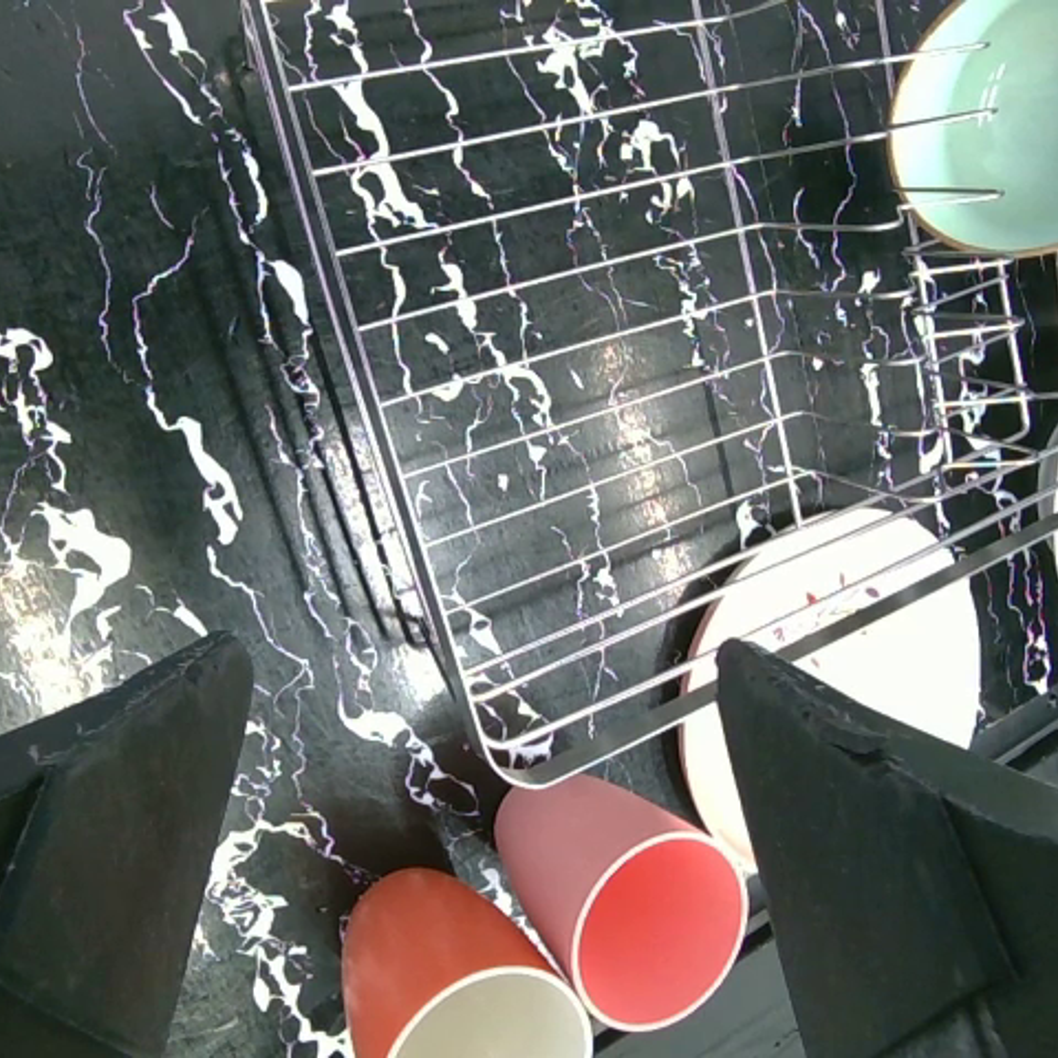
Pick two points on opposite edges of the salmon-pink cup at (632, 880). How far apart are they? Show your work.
True size ≈ 7.4 cm
Edge pixels: (543, 940), (703, 835)
Size in the image = √((703 - 543)² + (940 - 835)²) = 191 px
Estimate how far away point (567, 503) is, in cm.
40.4
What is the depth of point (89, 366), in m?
0.321
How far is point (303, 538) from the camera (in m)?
0.359
